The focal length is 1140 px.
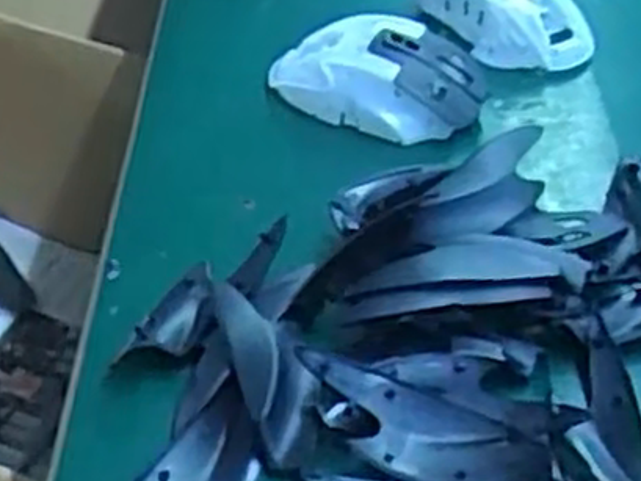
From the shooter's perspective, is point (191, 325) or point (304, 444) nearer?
point (304, 444)

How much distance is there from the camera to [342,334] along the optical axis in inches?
18.61

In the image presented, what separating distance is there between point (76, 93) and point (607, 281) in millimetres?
497

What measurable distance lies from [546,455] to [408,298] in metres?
0.08

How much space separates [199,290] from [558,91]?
9.83 inches

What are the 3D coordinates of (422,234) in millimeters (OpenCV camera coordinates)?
(43, -3, 479)

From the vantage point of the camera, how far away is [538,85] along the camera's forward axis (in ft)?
2.08

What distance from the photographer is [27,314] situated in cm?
86.9

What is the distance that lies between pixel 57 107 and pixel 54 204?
98 mm

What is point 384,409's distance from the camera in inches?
17.00

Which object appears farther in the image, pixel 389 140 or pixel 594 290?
pixel 389 140

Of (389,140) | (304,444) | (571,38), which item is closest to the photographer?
(304,444)

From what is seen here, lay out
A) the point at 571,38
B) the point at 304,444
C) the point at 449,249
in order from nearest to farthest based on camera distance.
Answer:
the point at 304,444 < the point at 449,249 < the point at 571,38

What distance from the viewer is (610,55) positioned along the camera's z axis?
0.65 m

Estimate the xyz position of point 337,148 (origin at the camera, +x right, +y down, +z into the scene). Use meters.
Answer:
(0.009, -0.048, 0.587)

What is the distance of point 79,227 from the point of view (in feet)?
3.11

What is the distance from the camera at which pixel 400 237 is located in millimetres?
477

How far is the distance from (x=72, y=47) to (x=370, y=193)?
1.357 feet

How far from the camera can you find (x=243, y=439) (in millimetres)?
435

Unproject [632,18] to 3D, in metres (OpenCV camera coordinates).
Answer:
(0.188, -0.134, 0.686)

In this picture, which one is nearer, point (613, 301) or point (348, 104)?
point (613, 301)

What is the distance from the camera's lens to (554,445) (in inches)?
16.96

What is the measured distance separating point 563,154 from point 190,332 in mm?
224
